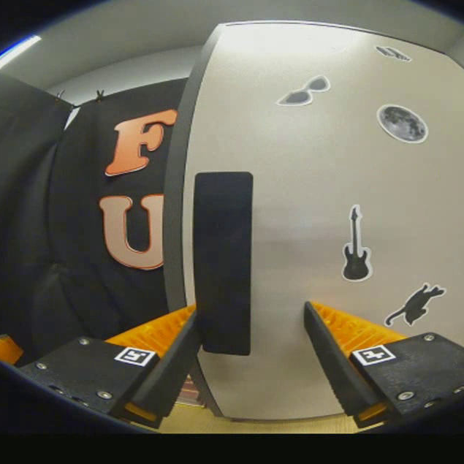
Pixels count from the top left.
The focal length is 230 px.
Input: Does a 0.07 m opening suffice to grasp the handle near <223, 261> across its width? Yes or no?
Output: yes
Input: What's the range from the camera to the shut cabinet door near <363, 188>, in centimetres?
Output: around 14.5 cm
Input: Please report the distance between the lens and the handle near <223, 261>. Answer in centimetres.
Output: around 11.7 cm
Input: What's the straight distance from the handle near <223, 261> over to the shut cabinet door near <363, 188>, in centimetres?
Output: around 10.5 cm
